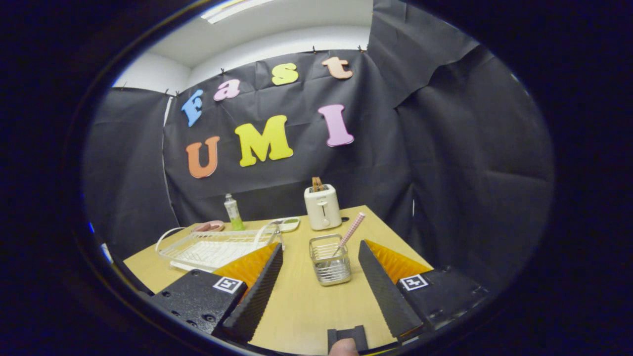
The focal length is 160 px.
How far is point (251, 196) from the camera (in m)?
0.880
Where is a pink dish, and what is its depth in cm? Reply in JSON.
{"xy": [209, 226], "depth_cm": 71.3}
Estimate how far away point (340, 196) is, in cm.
90.7
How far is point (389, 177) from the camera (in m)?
0.886
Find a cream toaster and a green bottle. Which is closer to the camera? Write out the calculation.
Cream toaster: pixel (322, 206), depth ≈ 57.6 cm
Green bottle: pixel (233, 212), depth ≈ 64.8 cm
Compare the depths: 57.6 < 64.8
Answer: cream toaster
